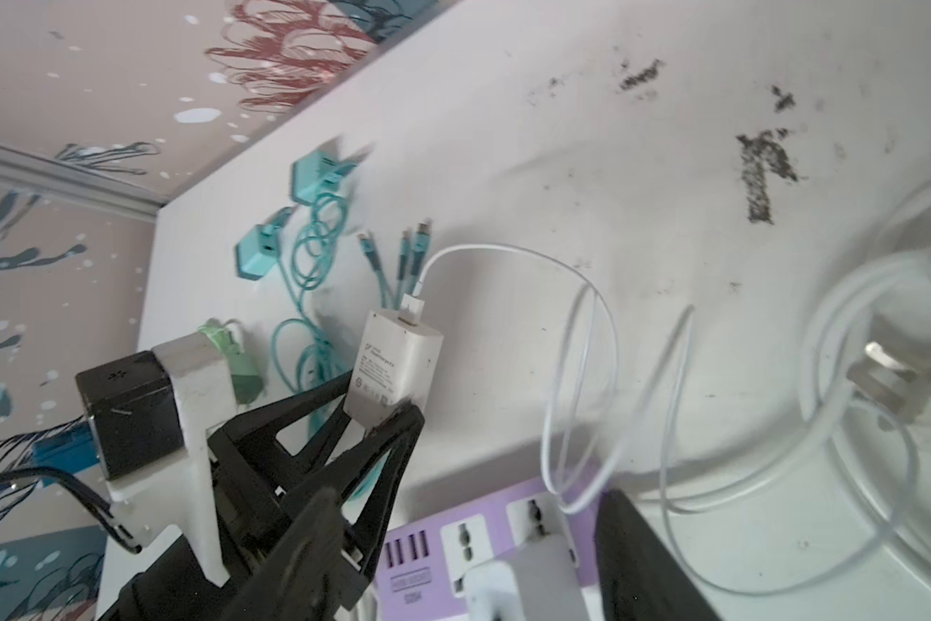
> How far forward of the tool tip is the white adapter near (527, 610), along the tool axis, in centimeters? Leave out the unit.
4.6
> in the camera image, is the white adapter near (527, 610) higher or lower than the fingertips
lower
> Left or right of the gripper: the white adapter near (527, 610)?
right
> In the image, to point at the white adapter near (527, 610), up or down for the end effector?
down
